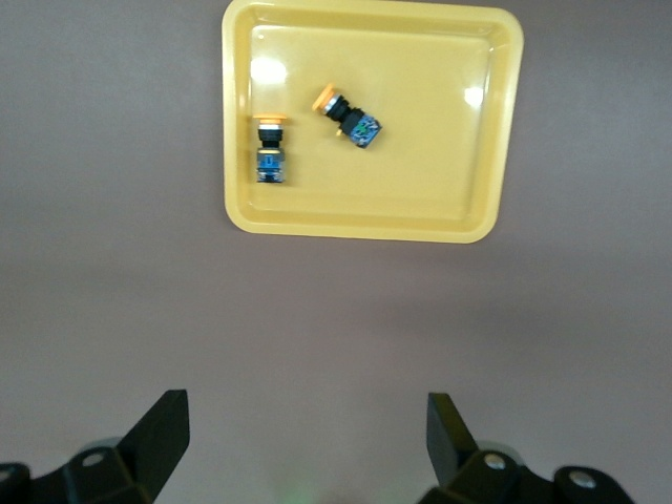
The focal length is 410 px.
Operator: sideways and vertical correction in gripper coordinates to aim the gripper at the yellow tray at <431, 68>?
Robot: 12.3 centimetres to the right and 24.1 centimetres up
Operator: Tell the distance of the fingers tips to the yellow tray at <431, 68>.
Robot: 43.8 centimetres
